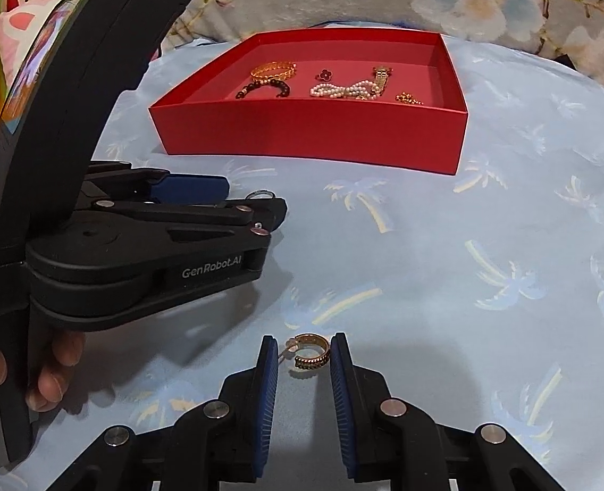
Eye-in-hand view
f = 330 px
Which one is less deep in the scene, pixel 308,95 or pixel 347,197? Pixel 347,197
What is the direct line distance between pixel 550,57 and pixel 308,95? 16.5 inches
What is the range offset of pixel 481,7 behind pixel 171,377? 8.4 inches
